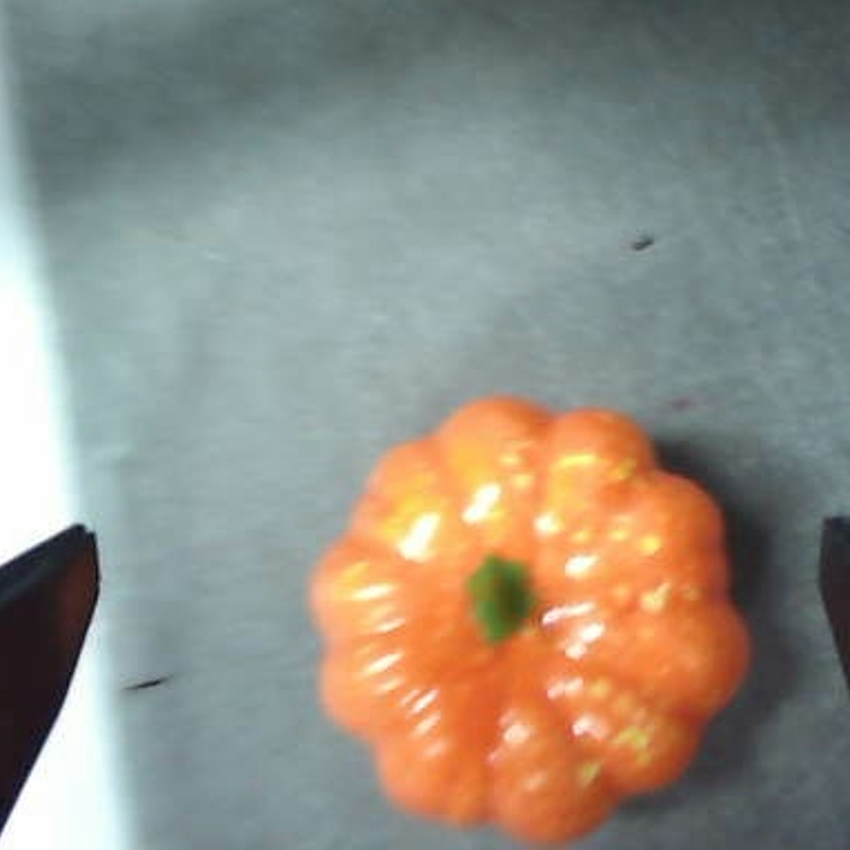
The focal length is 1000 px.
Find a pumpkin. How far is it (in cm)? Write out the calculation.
Position in the image: (526, 619)
Edges: (344, 727), (715, 506)
Apparent size = √((715 − 344)² + (727 − 506)²) = 432 px
Actual size ≈ 8.1 cm
Distance from the camera = focal length × actual size ÷ apparent size = 1000 × 8.1 ÷ 432 = 18.8 cm
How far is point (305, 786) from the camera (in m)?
0.22
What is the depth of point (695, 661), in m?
0.17
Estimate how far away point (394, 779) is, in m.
0.18
